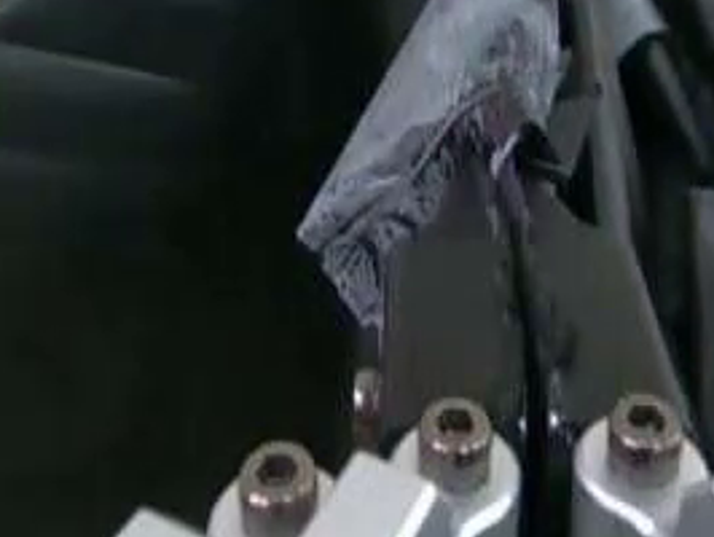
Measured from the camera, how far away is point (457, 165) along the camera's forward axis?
0.466ft

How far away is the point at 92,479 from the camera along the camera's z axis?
1.078 ft

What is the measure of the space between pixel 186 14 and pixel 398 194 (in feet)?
0.528

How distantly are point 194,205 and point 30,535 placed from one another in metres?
0.110

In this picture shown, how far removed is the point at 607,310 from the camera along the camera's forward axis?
0.368 feet

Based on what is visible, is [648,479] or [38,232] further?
[38,232]

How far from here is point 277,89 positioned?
29.8 centimetres

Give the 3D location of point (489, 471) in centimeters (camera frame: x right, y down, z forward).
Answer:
(1.4, 1.6, 9.1)

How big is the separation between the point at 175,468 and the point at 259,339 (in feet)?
0.164

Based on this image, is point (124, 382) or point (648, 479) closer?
point (648, 479)

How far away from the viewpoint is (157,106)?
29.0cm

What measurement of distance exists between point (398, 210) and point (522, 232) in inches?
1.10

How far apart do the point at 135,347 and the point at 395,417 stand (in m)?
0.236

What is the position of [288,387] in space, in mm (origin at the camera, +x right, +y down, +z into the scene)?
(-25, 34, 342)

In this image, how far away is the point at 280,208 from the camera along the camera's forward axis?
0.311 m

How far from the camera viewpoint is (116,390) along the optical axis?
32.1cm

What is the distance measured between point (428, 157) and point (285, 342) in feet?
0.642

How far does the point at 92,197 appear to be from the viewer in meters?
0.294

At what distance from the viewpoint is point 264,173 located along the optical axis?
30.6 cm

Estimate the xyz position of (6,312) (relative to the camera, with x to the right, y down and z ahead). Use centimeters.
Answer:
(-11.6, 1.1, 30.0)
